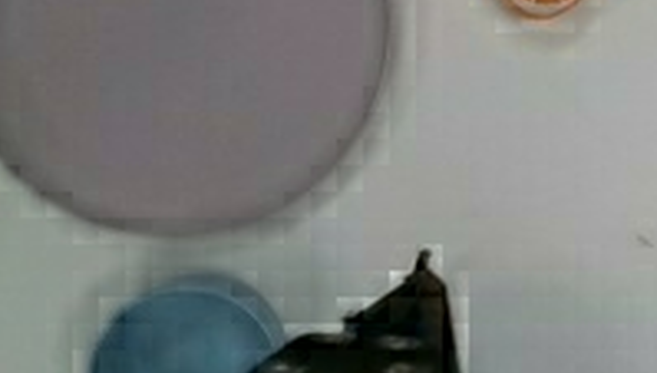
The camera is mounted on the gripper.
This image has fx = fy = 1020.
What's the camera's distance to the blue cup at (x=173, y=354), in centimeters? approx. 55.5 cm
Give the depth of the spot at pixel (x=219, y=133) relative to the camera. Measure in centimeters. approx. 55.6 cm
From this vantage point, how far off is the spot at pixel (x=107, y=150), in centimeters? approx. 55.7 cm
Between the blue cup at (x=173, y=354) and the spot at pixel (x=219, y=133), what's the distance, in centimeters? approx. 12.0 cm
